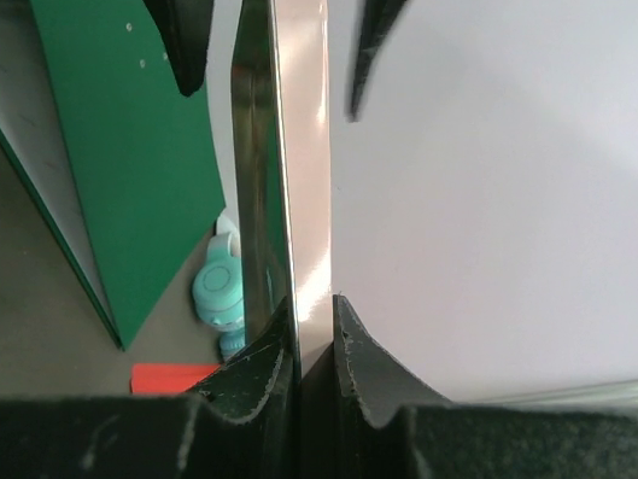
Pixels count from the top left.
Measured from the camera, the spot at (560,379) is 75.3 centimetres away.
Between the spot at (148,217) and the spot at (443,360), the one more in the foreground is the spot at (148,217).
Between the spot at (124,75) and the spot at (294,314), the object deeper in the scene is the spot at (124,75).
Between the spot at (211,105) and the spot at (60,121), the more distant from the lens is the spot at (211,105).
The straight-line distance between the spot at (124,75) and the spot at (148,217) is 13.2 centimetres.
